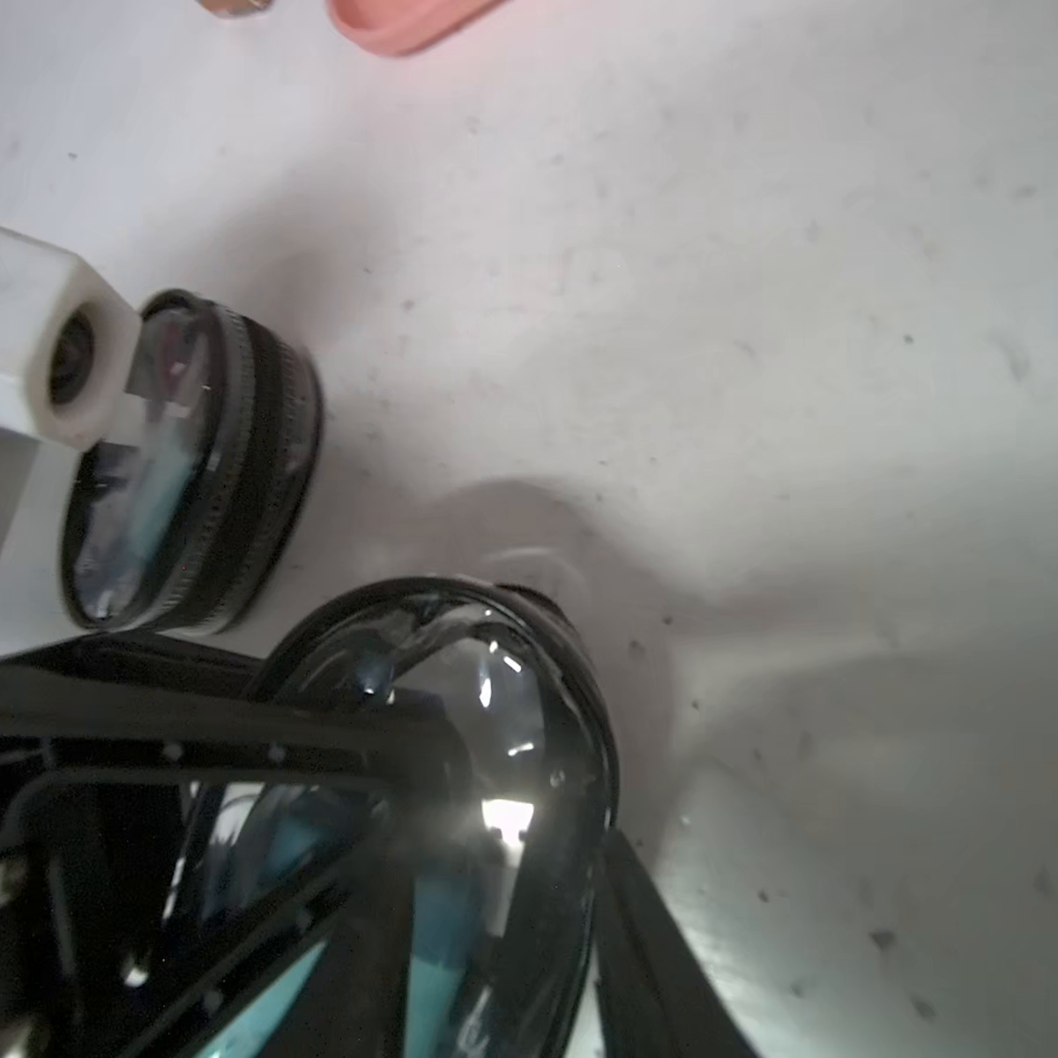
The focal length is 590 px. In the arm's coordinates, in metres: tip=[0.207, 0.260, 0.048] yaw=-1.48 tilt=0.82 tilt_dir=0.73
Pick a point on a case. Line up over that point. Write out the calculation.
Case: at (512, 732)
Spot straight below the gripper: (540, 841)
Gap right in the image ~ -0.006 m
Gap up in the image ~ 0.017 m
Image right, in the arm's axes = (cos(yaw), sin(yaw)) = (cos(-1.48), sin(-1.48)) = (0.091, -0.996)
Image up, in the arm's axes = (-sin(yaw), cos(yaw)) = (0.996, 0.091)
Move = gap right * image right + gap up * image up = -0.006 * (0.091, -0.996) + 0.017 * (0.996, 0.091) = (0.016, 0.008) m
Goal = tip + move = (0.207, 0.260) + (0.016, 0.008) = (0.223, 0.268) m
Distance to move = sqrt(0.016**2 + 0.008**2) = 0.018 m
Lined up to begin with (within 0.02 m)? 0.018 < 0.02, so yes
